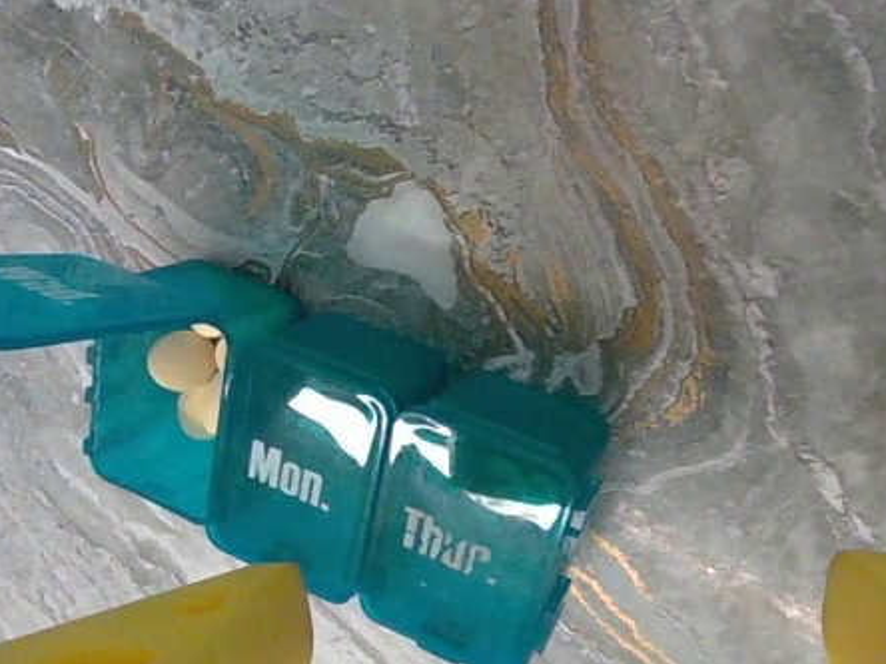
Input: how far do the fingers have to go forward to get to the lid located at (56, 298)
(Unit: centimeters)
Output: 2.7
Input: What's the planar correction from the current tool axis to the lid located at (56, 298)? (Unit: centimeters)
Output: 7.0 left, then 2.7 up
